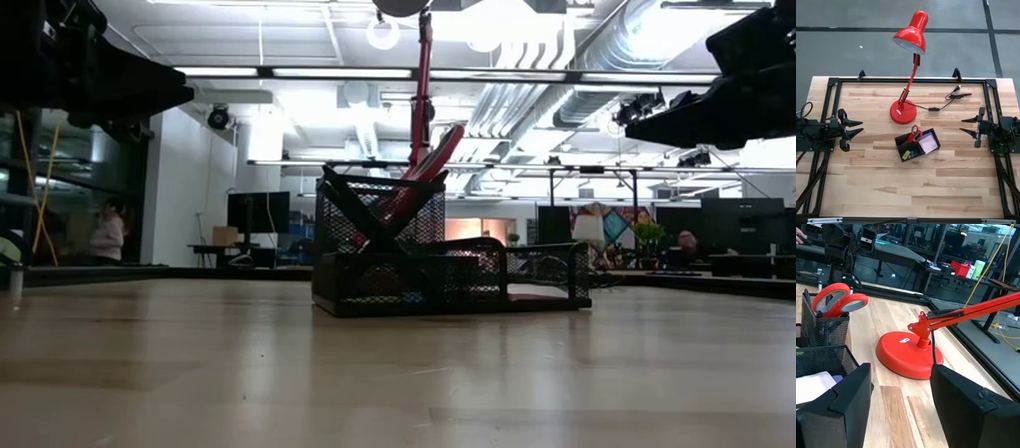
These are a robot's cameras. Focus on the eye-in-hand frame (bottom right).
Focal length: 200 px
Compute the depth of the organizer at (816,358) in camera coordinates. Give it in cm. about 29.7 cm
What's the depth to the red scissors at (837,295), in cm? about 27.8 cm
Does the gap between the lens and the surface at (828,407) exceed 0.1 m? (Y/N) N
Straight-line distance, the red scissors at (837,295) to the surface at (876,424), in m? about 0.189 m
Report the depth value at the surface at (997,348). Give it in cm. about 329.8 cm
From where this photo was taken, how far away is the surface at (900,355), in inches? about 15.8 in
